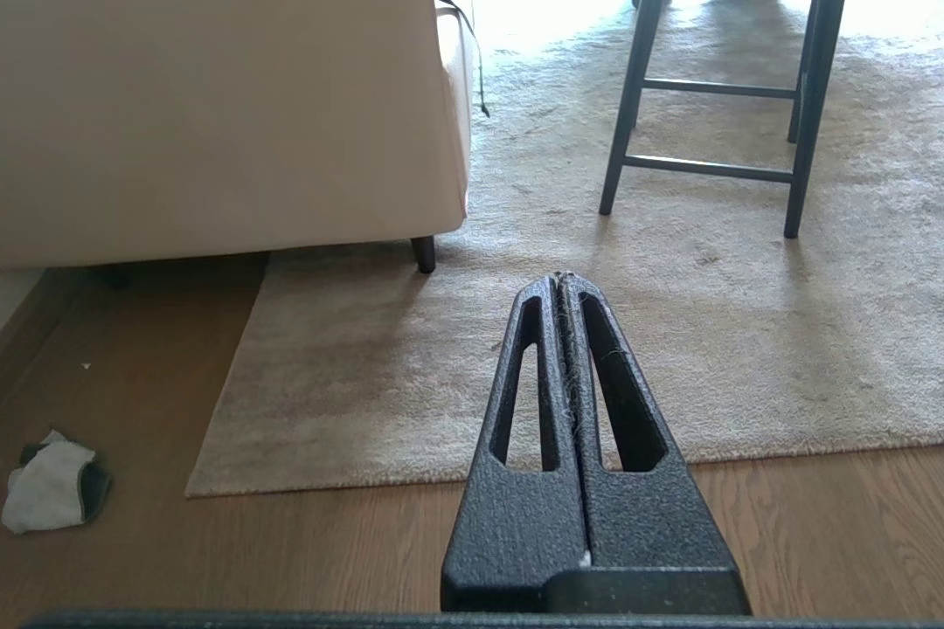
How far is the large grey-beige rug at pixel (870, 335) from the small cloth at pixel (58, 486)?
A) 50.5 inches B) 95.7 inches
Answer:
A
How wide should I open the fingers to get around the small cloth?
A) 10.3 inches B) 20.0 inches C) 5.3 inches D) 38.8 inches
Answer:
C
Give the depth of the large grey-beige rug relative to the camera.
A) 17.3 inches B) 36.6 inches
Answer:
B
